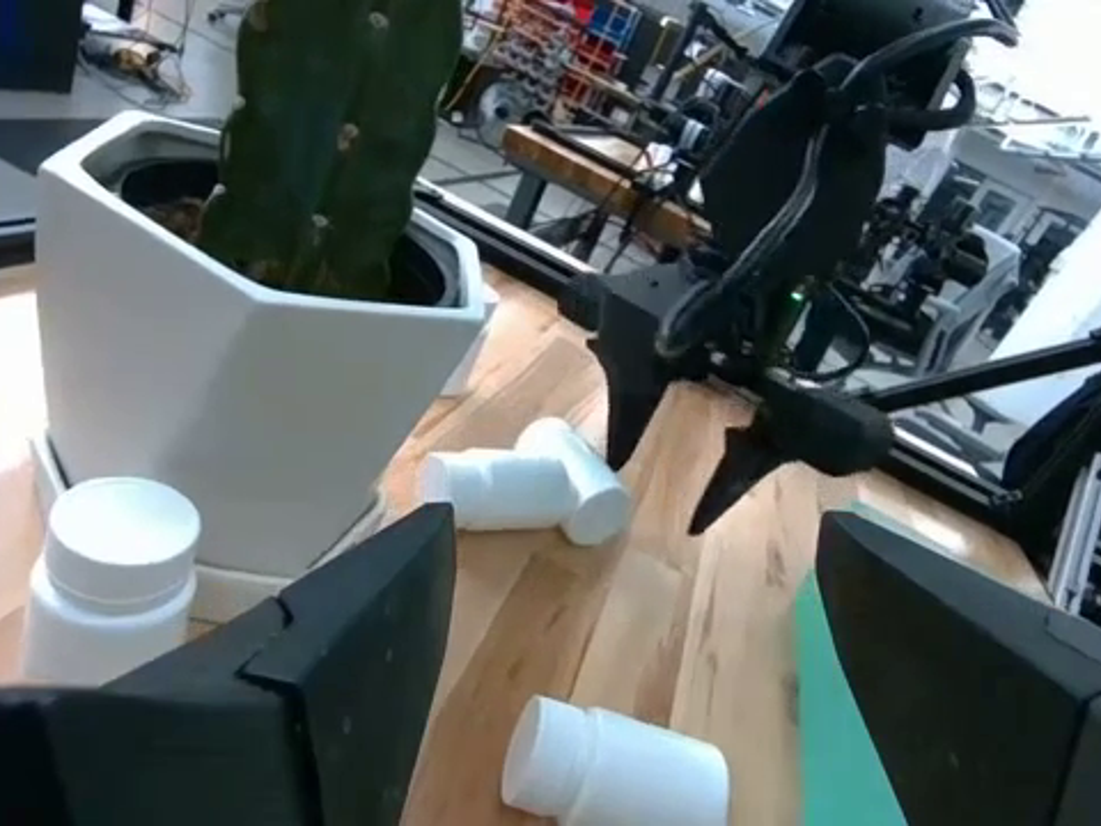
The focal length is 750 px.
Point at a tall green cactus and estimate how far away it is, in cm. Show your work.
Pixel: (342, 67)
Edge pixels: (231, 117), (424, 156)
Apparent size = √((424 − 231)² + (156 − 117)²) = 197 px
Physical size ≈ 5.8 cm
Distance from the camera = focal length × physical size ÷ apparent size = 750 × 5.8 ÷ 197 = 22.1 cm
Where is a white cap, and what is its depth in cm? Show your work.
Pixel: (125, 519)
Edge pixels: (108, 607), (132, 479)
Apparent size = √((132 − 108)² + (607 − 479)²) = 130 px
Physical size ≈ 3.5 cm
Distance from the camera = focal length × physical size ÷ apparent size = 750 × 3.5 ÷ 130 = 20.2 cm
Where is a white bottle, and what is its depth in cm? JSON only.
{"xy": [113, 565], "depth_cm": 18.5}
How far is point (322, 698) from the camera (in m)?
0.062
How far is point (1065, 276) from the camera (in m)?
3.543
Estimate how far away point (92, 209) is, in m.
0.188
